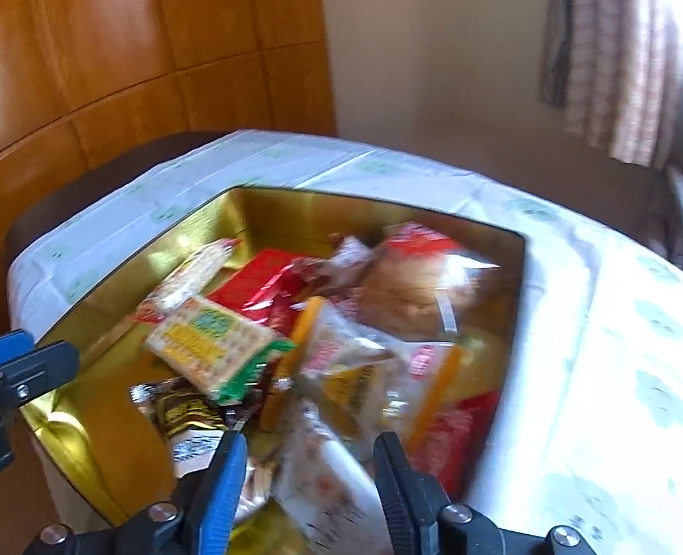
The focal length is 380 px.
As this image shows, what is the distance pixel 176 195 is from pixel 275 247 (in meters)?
0.253

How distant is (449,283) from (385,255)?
4.3 centimetres

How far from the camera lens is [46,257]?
419mm

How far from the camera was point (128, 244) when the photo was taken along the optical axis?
402 millimetres

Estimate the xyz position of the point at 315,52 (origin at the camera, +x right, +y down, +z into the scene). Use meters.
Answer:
(-0.093, -1.046, 1.506)

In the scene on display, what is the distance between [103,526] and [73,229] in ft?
1.613

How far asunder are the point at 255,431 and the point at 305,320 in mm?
69

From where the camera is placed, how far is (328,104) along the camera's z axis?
5.538ft

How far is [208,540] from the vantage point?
0.205ft

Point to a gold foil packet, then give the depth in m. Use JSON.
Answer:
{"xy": [183, 411], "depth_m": 0.173}

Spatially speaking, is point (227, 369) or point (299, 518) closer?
point (299, 518)

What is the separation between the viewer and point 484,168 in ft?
4.505

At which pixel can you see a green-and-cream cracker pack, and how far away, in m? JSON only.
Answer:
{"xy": [206, 343], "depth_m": 0.202}

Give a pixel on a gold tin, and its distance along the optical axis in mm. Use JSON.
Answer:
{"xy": [109, 313], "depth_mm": 258}

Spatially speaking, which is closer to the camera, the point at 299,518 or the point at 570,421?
the point at 299,518

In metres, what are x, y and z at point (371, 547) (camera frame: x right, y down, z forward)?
(0.014, 0.102, 0.117)

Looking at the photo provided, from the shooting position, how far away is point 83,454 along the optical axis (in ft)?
0.606

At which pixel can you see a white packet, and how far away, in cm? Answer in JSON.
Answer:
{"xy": [328, 502], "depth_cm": 13.6}

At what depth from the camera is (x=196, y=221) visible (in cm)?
32.4

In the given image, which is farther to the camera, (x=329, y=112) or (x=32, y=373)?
(x=329, y=112)

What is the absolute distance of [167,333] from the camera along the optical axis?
0.221m
